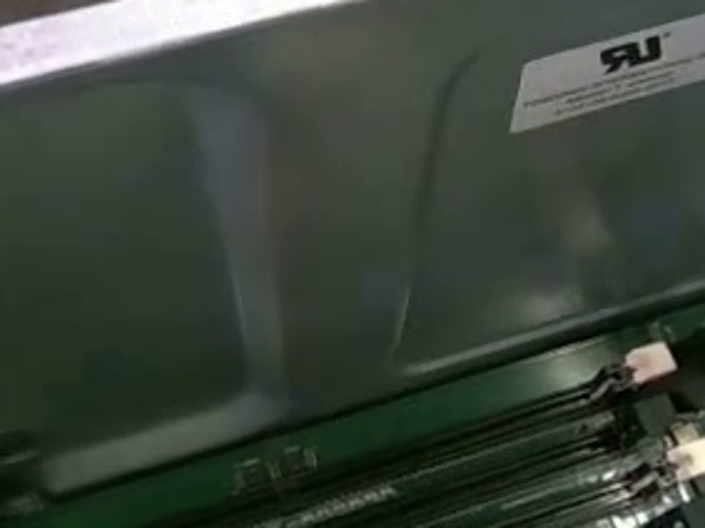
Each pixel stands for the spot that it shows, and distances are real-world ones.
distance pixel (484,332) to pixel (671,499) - 5.1 cm
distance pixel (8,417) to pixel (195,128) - 8.5 cm
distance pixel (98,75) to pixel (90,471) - 14.6 cm
